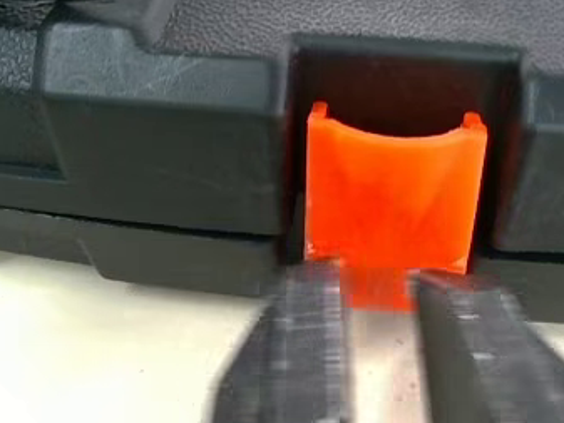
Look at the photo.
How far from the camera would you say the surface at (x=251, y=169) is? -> 105 millimeters.
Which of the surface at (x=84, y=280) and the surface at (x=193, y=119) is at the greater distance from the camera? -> The surface at (x=84, y=280).
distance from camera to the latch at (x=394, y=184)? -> 99 millimeters.
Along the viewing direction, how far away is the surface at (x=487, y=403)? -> 65 millimeters.
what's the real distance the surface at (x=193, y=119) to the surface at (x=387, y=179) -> 30 millimeters.
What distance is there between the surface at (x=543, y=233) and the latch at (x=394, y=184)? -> 30 millimeters.
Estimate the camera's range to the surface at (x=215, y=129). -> 100 millimeters.
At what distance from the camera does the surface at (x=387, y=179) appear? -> 98 millimeters.
